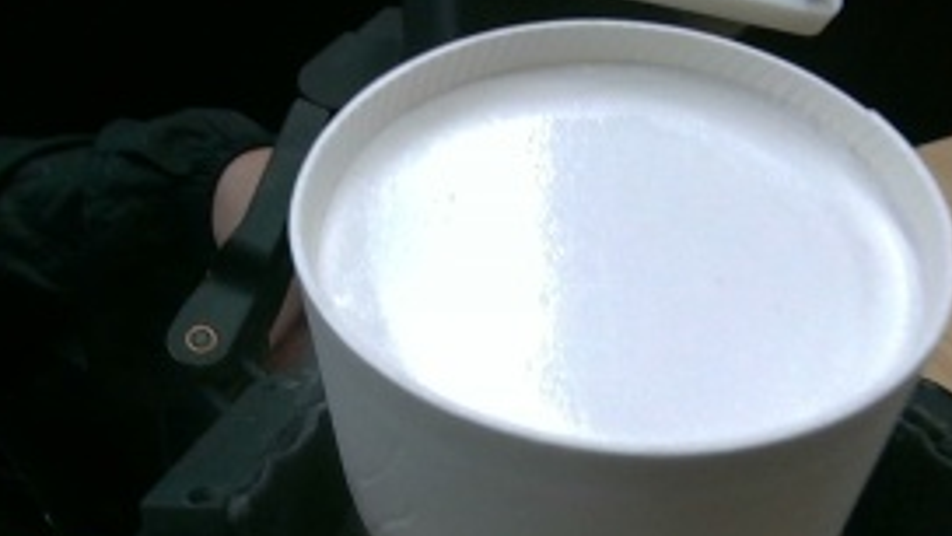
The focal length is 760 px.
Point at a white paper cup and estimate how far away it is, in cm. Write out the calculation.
Position in the image: (624, 239)
Opposite edges: (346, 465), (938, 336)
Span in pixels = sqrt((938 - 346)**2 + (465 - 336)**2) = 606 px
Actual span ~ 4.8 cm
Depth = focal length * actual span / span in pixels = 760 * 4.8 / 606 = 6.0 cm
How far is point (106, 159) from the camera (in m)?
0.290
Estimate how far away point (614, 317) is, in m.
0.061
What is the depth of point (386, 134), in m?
0.073
